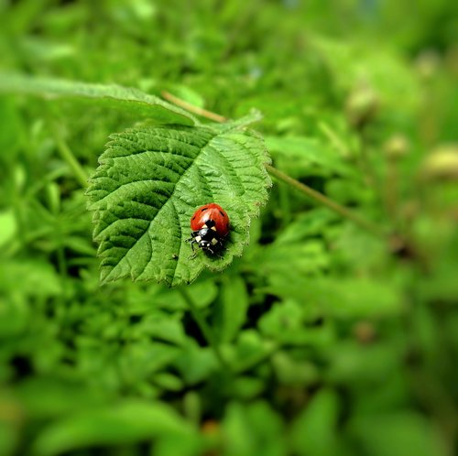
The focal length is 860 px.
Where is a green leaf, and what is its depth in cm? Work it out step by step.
Position in the image: (170, 198)
Edge pixels: (99, 247), (260, 139)
Size in pixels = sqrt((260 - 99)**2 + (247 - 139)**2) = 194 px
True size ~ 2.6 cm
Distance from the camera = focal length * true size / size in pixels = 860 * 2.6 / 194 = 11.5 cm
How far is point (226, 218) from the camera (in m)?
0.116
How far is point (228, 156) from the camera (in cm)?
12.5
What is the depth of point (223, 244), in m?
0.115
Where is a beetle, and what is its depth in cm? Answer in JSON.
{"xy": [209, 227], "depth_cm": 11.2}
